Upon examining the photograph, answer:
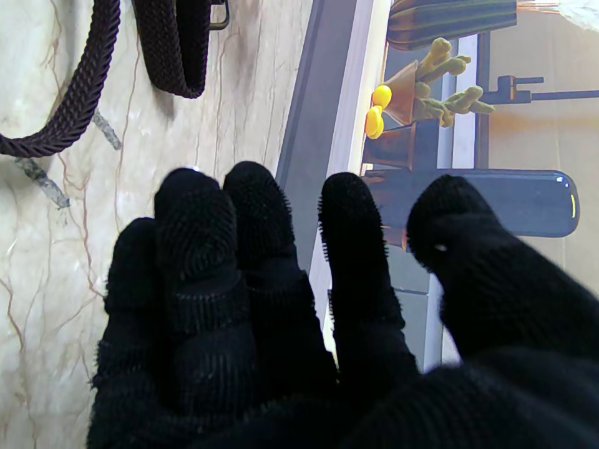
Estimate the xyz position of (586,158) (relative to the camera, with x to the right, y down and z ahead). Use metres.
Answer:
(0.337, -0.078, 0.406)

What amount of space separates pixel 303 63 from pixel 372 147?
235 mm

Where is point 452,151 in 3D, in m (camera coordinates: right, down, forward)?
(0.204, -0.098, 0.461)

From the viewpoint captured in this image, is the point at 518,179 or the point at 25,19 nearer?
the point at 25,19

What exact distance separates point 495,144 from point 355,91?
0.736 feet

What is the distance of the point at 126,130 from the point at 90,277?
0.104 m

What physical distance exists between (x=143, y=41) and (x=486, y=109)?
0.430 meters

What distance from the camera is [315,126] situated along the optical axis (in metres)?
0.561

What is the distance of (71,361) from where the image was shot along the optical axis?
0.210 meters

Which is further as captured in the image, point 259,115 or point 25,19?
point 259,115

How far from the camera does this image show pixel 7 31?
0.156 meters

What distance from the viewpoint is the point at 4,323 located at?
0.168 meters

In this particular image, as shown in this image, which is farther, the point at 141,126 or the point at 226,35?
the point at 226,35

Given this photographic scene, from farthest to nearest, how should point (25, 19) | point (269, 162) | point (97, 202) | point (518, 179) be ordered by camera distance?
point (269, 162) → point (518, 179) → point (97, 202) → point (25, 19)

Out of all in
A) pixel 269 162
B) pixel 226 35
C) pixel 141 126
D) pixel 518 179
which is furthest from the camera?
pixel 269 162

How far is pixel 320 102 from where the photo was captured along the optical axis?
1.881 feet

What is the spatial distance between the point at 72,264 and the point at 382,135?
0.429 m

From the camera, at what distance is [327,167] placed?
1.723 ft

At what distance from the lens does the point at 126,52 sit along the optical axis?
0.755ft

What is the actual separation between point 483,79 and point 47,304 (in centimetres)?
55.7

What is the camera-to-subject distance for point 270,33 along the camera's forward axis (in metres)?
0.477

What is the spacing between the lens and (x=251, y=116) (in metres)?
0.440

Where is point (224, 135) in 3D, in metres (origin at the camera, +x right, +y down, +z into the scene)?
(-0.084, -0.099, 0.377)
